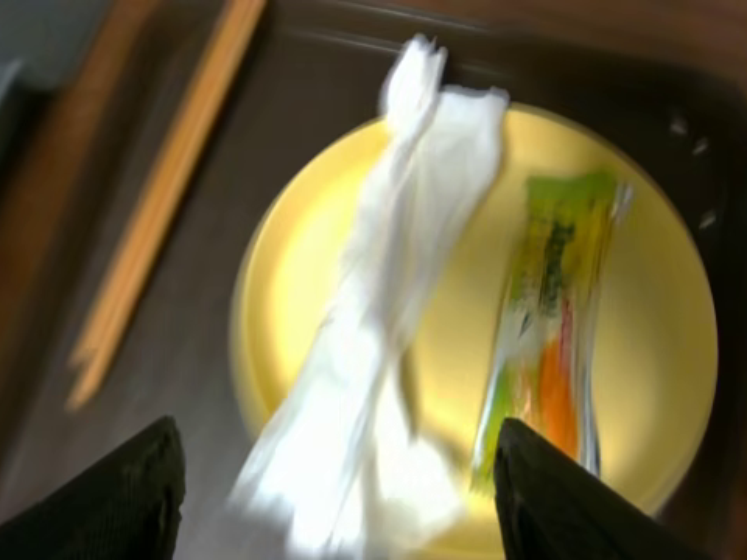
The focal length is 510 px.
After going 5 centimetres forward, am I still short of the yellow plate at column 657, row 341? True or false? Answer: True
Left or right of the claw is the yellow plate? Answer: Right
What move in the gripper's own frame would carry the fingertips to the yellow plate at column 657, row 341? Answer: 12.9 centimetres right / 3.5 centimetres down / 10.1 centimetres forward
